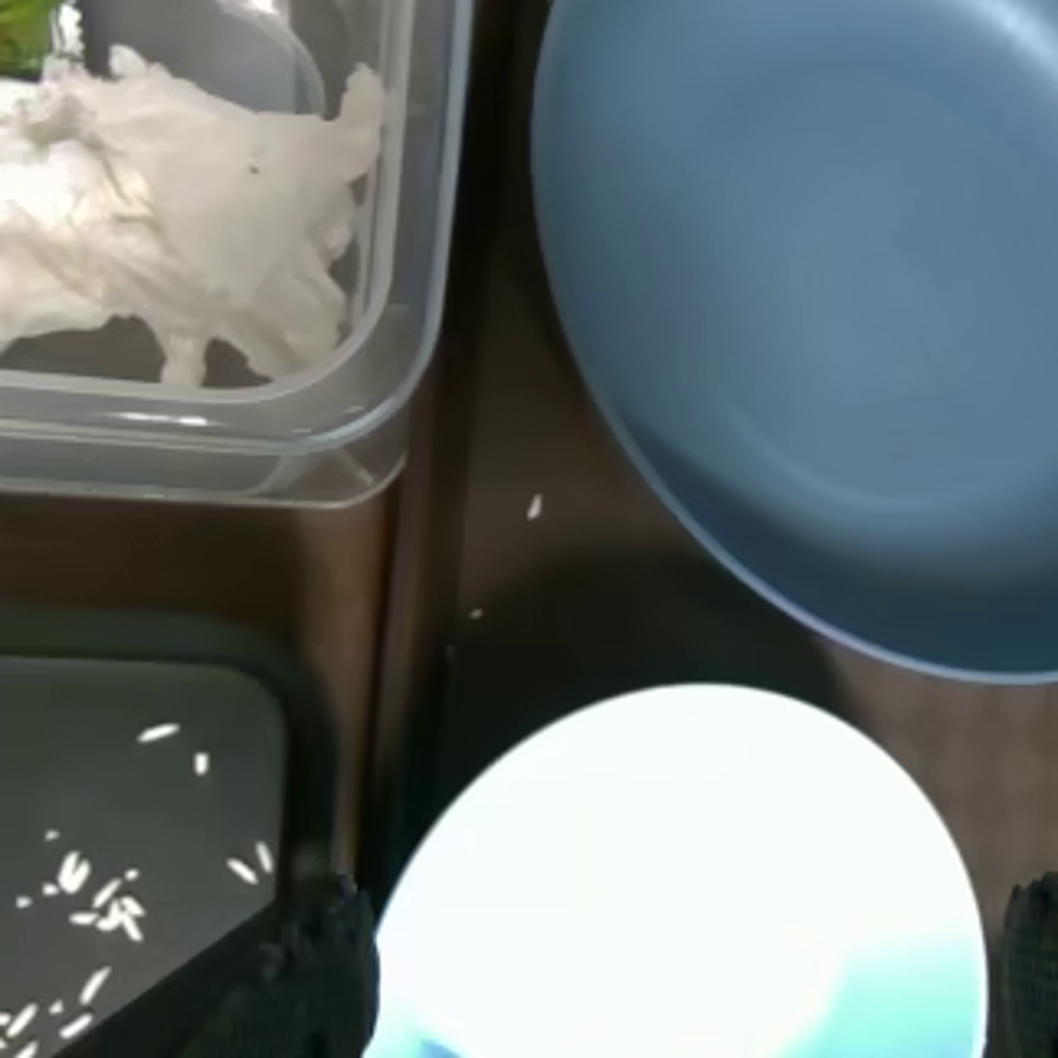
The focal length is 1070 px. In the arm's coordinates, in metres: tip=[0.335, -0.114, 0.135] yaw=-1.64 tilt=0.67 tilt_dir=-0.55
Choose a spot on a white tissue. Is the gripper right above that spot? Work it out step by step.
White tissue: at (113, 194)
Spot straight below the gripper: (488, 810)
Error right in the image: about -0.067 m
Error up in the image: about 0.103 m
Image right, in the arm's axes = (cos(yaw), sin(yaw)) = (cos(-1.64), sin(-1.64)) = (-0.069, -0.998)
Image up, in the arm's axes = (-sin(yaw), cos(yaw)) = (0.998, -0.069)
Move = error right * image right + error up * image up = -0.067 * (-0.069, -0.998) + 0.103 * (0.998, -0.069) = (0.107, 0.060) m
Goal = tip + move = (0.335, -0.114) + (0.107, 0.060) = (0.442, -0.054) m
Length of the move = sqrt(0.107^2 + 0.060^2) = 0.123 m
Lined up (within 0.02 m)? 0.123 >= 0.02, so no
